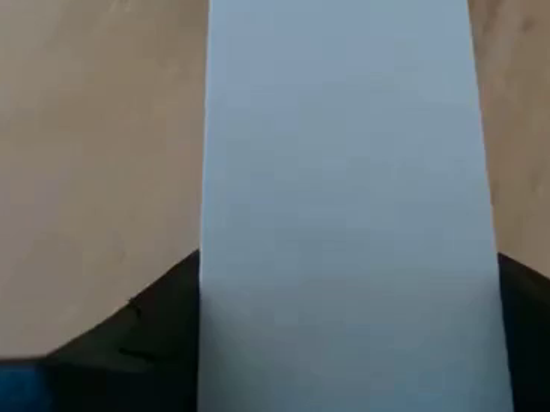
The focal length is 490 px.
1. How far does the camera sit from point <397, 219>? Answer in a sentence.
Point <397, 219> sits about 3.3 in away.
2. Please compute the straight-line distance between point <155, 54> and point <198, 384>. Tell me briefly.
About 3.7 in.
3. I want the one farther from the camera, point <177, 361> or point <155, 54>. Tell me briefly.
Farther: point <155, 54>
